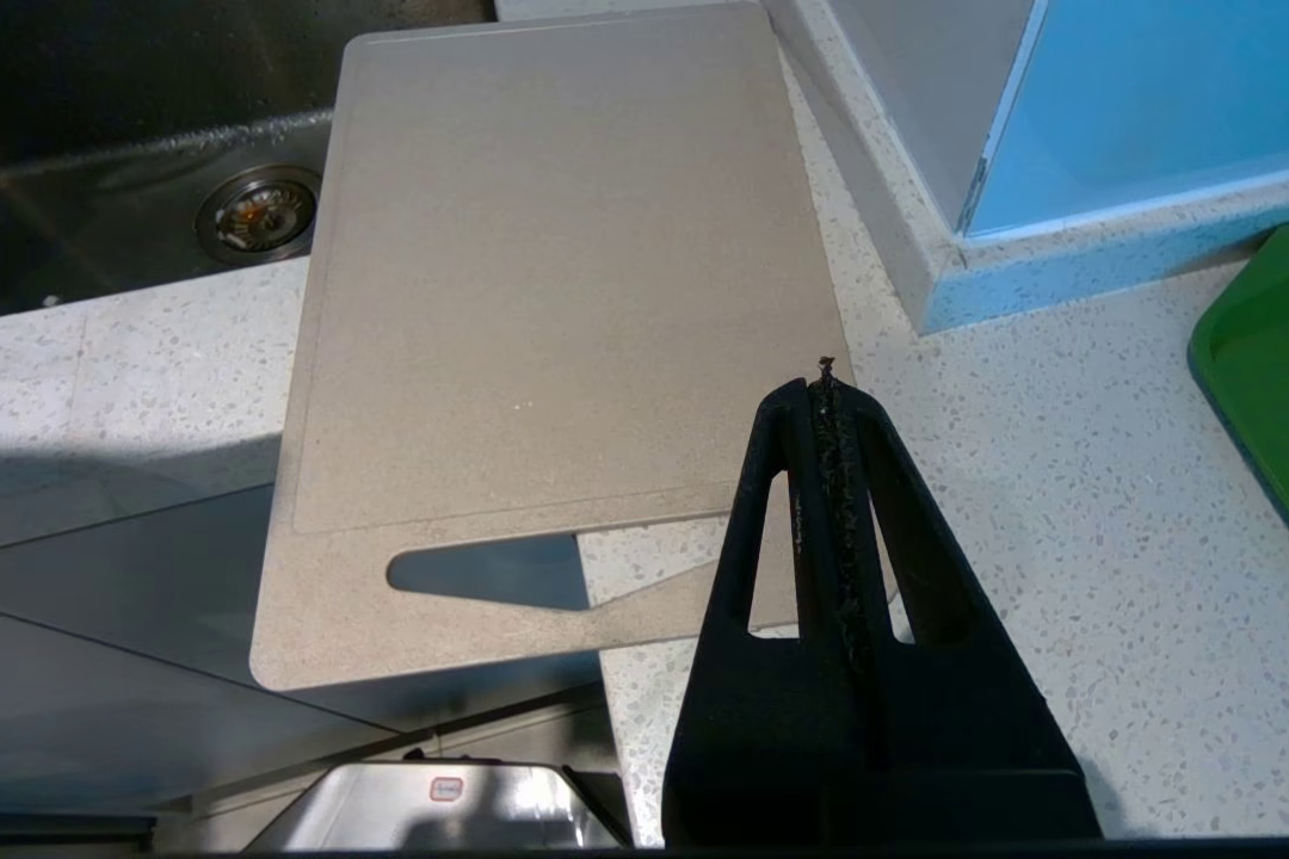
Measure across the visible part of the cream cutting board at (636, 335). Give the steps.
Real span: about 25.0 cm
Edge pixels: (295, 364), (839, 319)
Span in pixels = sqrt((839 - 295)^2 + (364 - 319)^2) = 546 px
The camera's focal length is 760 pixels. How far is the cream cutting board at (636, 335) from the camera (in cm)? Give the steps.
Depth = focal length * real span / span in pixels = 760 * 25.0 / 546 = 34.8 cm
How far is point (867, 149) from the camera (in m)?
0.337
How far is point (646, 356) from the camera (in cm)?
34.0
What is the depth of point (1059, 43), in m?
0.238
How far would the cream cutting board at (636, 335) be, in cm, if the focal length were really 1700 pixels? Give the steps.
Depth = focal length * real span / span in pixels = 1700 * 25.0 / 546 = 77.8 cm
